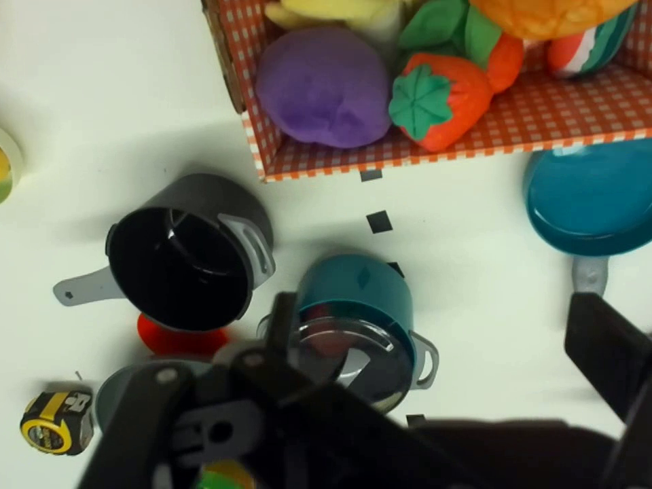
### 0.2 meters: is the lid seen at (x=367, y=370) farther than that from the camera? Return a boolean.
True

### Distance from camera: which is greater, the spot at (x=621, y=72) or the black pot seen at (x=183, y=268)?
black pot seen at (x=183, y=268)

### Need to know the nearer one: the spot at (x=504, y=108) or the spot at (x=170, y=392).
spot at (x=170, y=392)

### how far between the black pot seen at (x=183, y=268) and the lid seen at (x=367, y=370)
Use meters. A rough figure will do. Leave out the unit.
0.19

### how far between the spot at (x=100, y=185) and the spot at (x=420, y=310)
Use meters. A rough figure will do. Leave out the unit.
0.31

